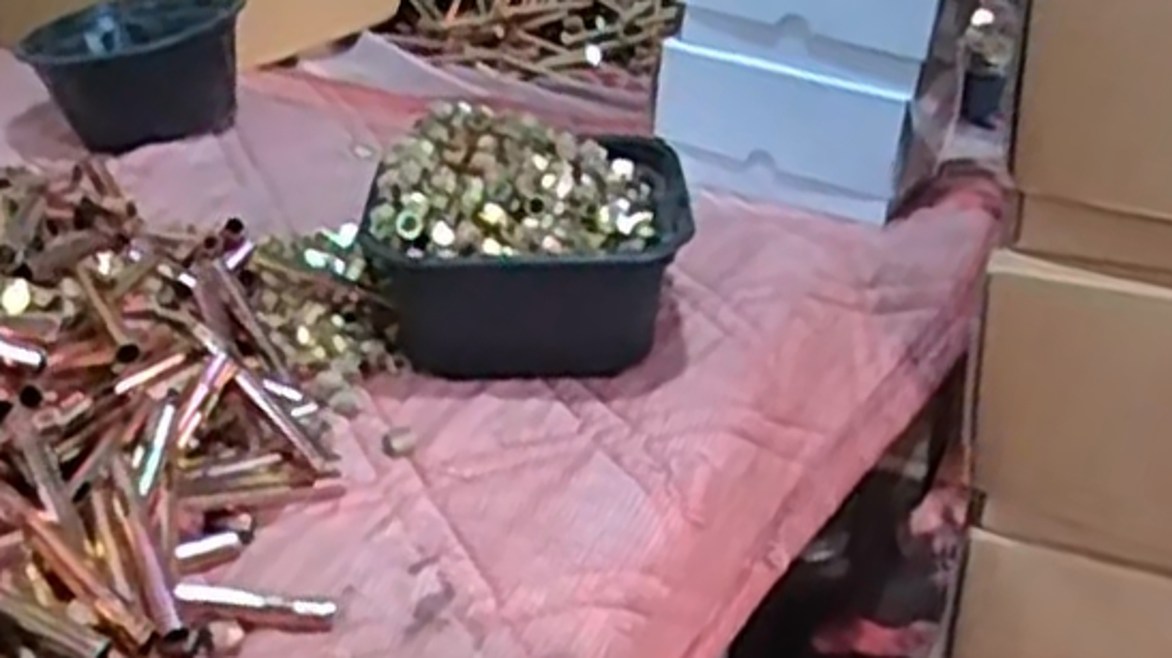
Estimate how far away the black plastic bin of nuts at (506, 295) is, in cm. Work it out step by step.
Edges: (361, 238), (691, 238)
Real size ~ 17.6 cm
Size in pixels = 691 - 361 = 330 px
Focal length ~ 1420 px
Depth = focal length * real size / size in pixels = 1420 * 17.6 / 330 = 75.7 cm
